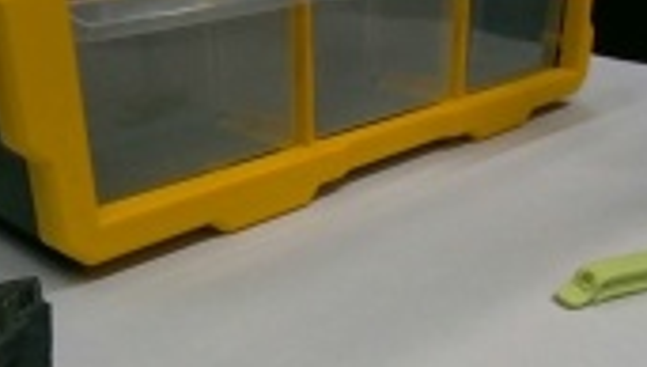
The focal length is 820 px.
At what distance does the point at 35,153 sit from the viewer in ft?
0.986

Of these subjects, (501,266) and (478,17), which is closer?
(501,266)

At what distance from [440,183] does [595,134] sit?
0.459 feet

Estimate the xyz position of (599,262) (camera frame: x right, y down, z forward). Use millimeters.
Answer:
(108, 31, 314)

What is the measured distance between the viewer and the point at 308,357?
274 millimetres

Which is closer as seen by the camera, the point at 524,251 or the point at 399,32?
the point at 524,251

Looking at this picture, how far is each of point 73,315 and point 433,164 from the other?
22.3 cm

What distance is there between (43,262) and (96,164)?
5.1 centimetres

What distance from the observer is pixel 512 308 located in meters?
0.304

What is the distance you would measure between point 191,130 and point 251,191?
3.7 centimetres

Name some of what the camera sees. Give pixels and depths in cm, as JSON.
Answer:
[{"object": "cabinet", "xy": [281, 39], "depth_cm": 38.2}]

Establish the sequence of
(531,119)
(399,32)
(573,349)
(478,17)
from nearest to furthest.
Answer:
1. (573,349)
2. (399,32)
3. (478,17)
4. (531,119)

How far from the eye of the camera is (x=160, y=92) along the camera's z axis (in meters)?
0.343

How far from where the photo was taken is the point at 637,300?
30.8cm

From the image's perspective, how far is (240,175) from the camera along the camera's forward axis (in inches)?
14.54

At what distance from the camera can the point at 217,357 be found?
27.6 centimetres

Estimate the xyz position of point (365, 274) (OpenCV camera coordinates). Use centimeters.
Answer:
(1.7, 3.7, 33.3)

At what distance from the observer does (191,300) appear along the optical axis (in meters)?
0.314
